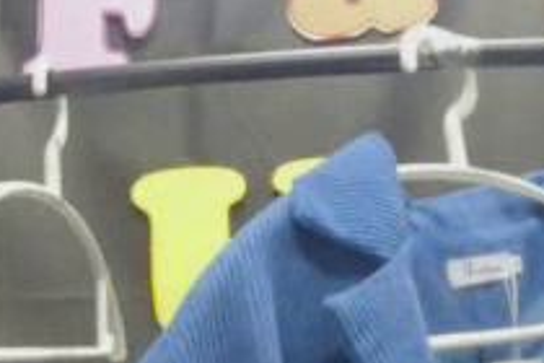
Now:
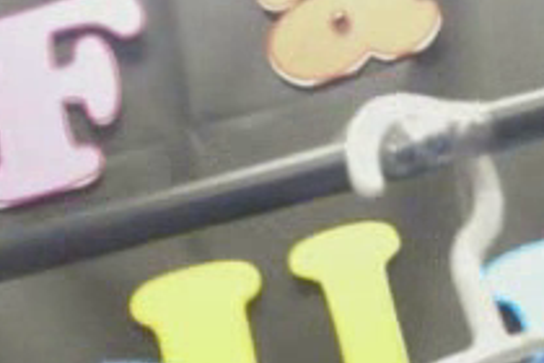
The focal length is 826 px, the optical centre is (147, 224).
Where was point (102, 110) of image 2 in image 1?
[137, 25]
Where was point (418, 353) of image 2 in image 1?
hidden
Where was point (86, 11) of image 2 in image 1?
out of view
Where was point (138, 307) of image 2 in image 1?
[138, 193]
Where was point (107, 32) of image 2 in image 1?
out of view
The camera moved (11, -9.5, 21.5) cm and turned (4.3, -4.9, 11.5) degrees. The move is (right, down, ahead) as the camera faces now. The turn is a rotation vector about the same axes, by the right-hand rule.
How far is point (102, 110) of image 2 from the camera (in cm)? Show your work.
Same point in image 1: (137, 25)
Lens distortion: too large to triangulate
Depth: about 126.5 cm
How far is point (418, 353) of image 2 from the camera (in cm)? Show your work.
Same point in image 1: hidden, so can't triangulate
Depth: about 99.5 cm
